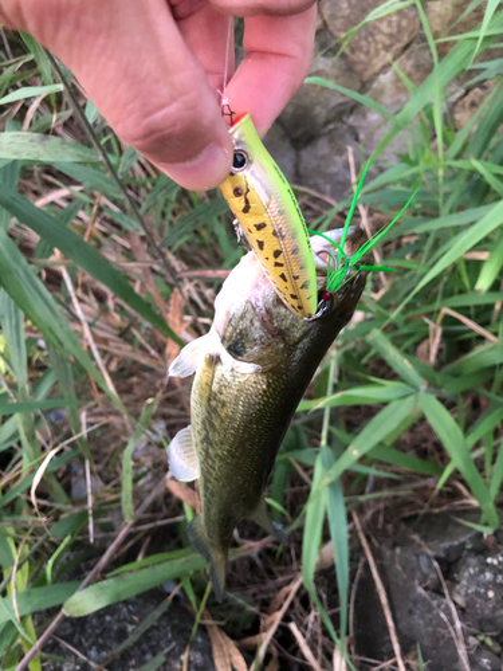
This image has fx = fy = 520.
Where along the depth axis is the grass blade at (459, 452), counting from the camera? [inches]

~9 inches.

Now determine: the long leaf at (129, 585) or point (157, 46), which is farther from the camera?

The long leaf at (129, 585).

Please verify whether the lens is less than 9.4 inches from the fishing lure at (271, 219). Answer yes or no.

Yes.

